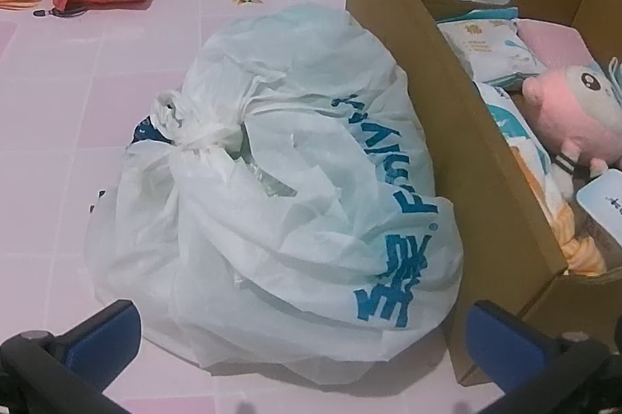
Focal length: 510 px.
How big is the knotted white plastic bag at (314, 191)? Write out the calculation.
True span ≈ 20.3 cm
Endpoints: (173, 355), (407, 84)
Span in the image = √((407 − 173)² + (355 − 84)²) = 358 px
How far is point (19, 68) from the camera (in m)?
0.41
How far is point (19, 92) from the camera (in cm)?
38.8
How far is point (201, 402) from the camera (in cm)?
24.3
